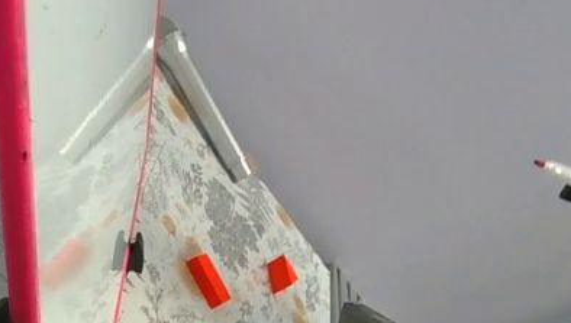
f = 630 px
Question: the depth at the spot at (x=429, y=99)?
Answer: Close to 929 millimeters.

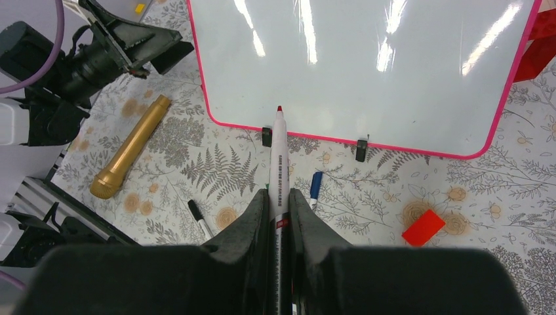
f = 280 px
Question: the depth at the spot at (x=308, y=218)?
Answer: Close to 102 millimeters.

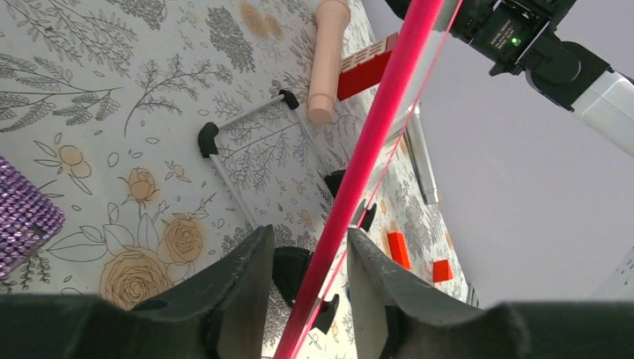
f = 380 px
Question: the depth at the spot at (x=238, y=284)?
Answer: Close to 86 millimeters.

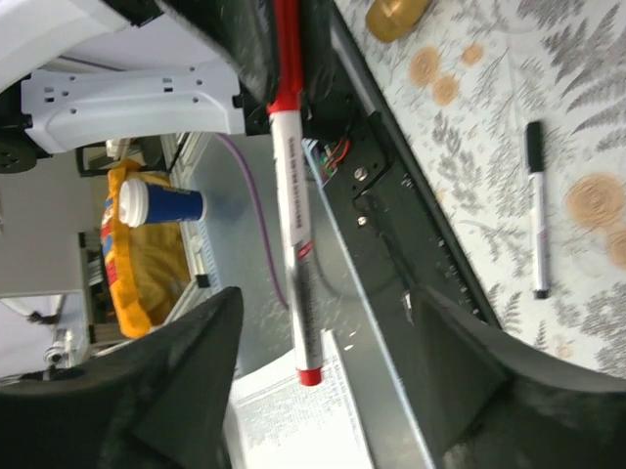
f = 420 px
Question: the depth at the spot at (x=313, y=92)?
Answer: Close to 140 millimeters.

